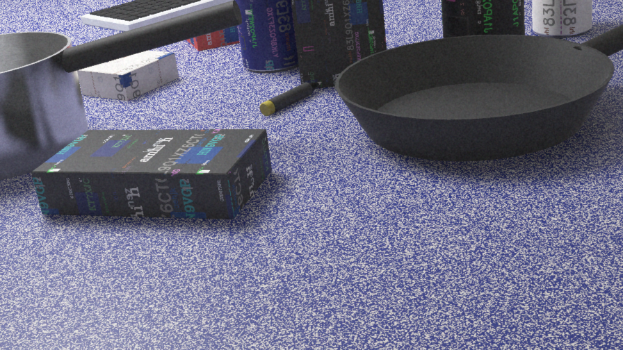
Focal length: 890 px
hey which is further back, the pan at (478,92) or the point at (155,166)
The more distant is the pan at (478,92).
I'd like the distance from the camera to the box at (128,76). I need it in centimeters.
That's 96.9 cm.
Distance of the marker at (288,98) relative to the pan at (478,92)? I need it in centimeters.
Around 18.6 cm, point to point.
Can you tell how far the marker at (288,98) is from the camera? I need it in centimeters.
Somewhere near 88.8 cm.
